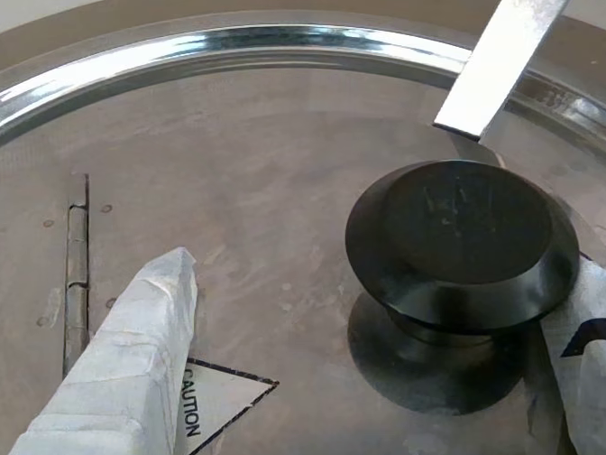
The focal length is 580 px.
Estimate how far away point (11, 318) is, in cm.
13.2
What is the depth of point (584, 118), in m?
0.167
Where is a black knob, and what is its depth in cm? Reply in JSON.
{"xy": [462, 236], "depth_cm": 9.8}
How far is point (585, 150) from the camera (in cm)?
16.3
